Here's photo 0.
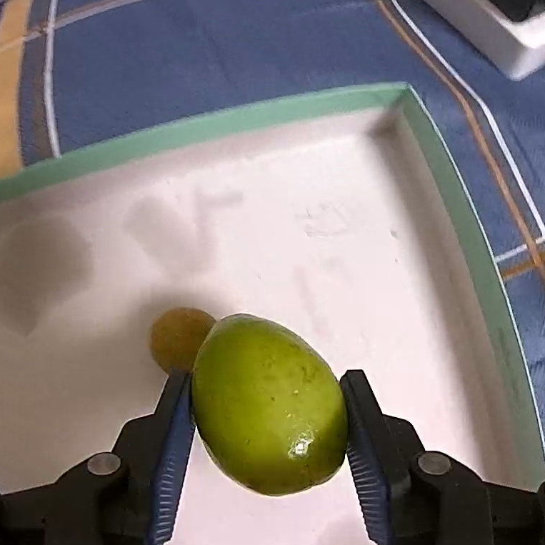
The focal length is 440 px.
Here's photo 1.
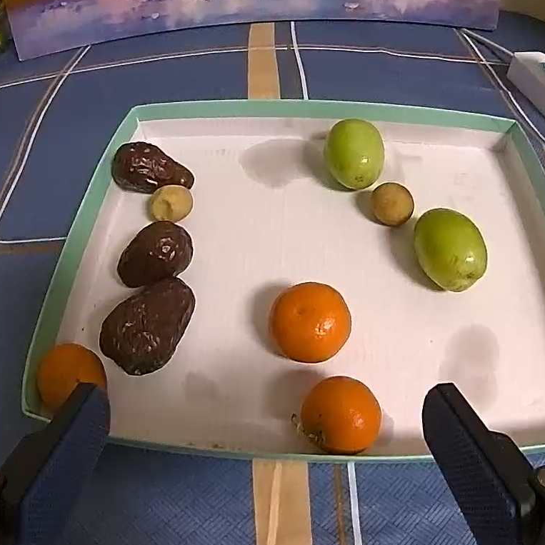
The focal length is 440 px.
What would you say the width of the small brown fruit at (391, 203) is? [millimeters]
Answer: I'd put it at 28 mm.
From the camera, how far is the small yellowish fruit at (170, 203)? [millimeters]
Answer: 256 mm or so.
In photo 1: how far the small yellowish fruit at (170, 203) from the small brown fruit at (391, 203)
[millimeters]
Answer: The distance is about 131 mm.
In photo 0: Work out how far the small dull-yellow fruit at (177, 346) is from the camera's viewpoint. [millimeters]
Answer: Depth: 143 mm.
